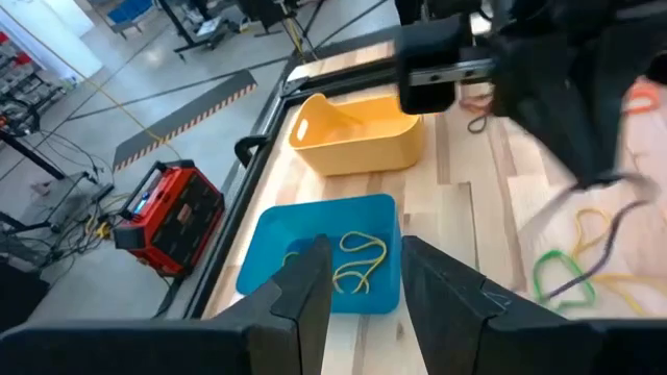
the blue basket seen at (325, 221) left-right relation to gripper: left
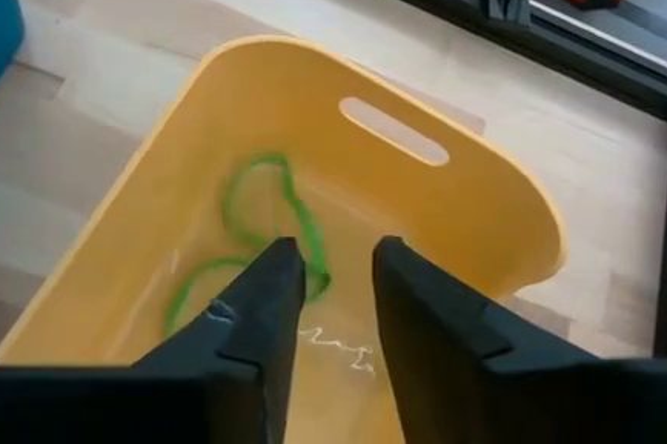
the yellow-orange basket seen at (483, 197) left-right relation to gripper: right
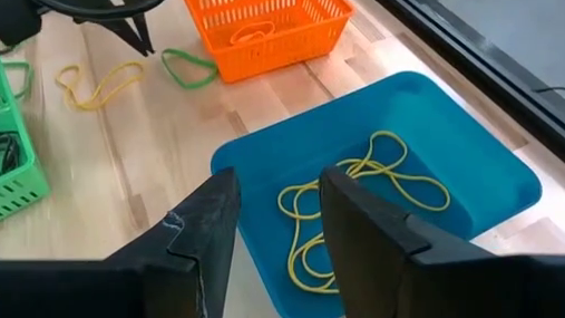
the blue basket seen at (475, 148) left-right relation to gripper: right
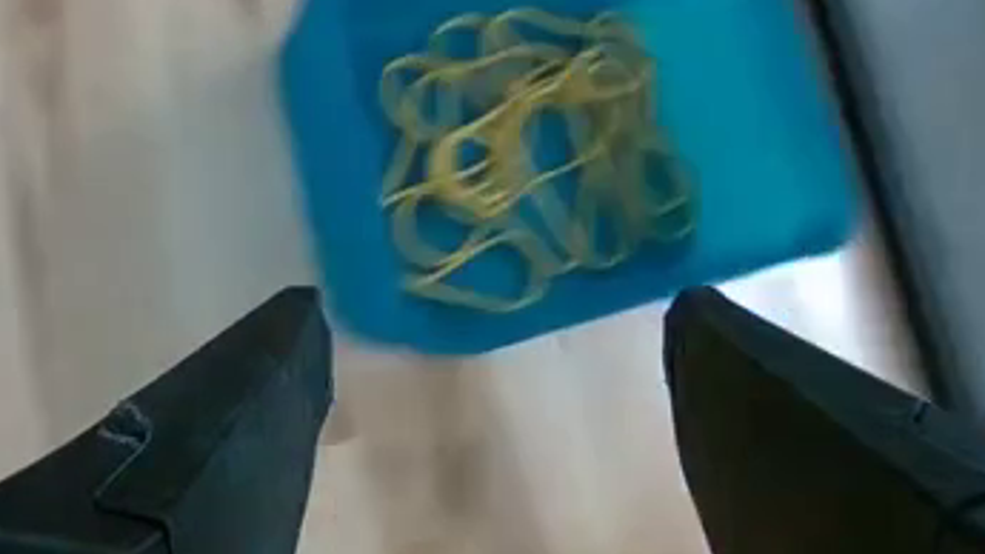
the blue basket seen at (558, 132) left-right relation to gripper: right
